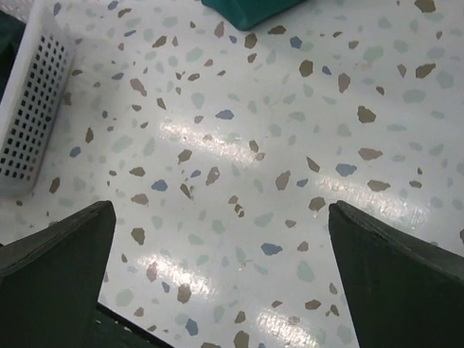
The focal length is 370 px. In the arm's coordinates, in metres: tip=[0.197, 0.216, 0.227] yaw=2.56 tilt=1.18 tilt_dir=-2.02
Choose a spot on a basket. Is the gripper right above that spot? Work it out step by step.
Basket: at (11, 157)
Spot straight below the gripper: (289, 245)
Gap right in the image ~ -0.273 m
Gap up in the image ~ 0.087 m
Image right, in the arm's axes = (cos(yaw), sin(yaw)) = (cos(2.56), sin(2.56)) = (-0.836, 0.549)
Image up, in the arm's axes = (-sin(yaw), cos(yaw)) = (-0.549, -0.836)
Move = gap right * image right + gap up * image up = -0.273 * (-0.836, 0.549) + 0.087 * (-0.549, -0.836) = (0.180, -0.223) m
New position = tip + move = (0.197, 0.216) + (0.180, -0.223) = (0.377, -0.007) m
Length of the move = sqrt(0.180**2 + (-0.223)**2) = 0.287 m
Lined up (within 0.02 m)? 0.287 >= 0.02, so no
